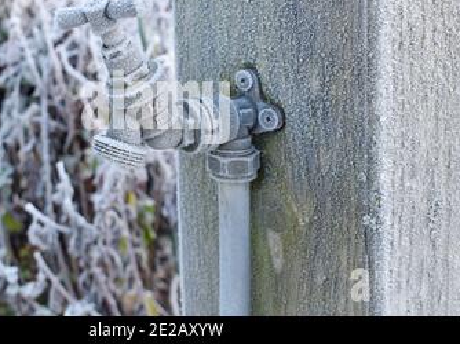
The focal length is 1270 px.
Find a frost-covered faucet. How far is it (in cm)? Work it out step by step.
Location: (183, 127)
Endpoints: (95, 0), (247, 314)
Span in pixels = √((247 - 95)² + (314 - 0)²) = 349 px
Actual span ≈ 17.0 cm
Distance from the camera = focal length × actual span / span in pixels = 1270 × 17.0 / 349 = 61.9 cm
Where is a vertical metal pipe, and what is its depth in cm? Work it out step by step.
Location: (234, 248)
Endpoints: (234, 183), (236, 315)
Span in pixels = √((236 - 234)² + (315 - 183)²) = 132 px
Actual span ≈ 6.8 cm
Distance from the camera = focal length × actual span / span in pixels = 1270 × 6.8 / 132 = 65.4 cm
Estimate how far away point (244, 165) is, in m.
0.634
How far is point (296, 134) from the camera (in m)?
0.619
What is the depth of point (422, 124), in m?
0.603
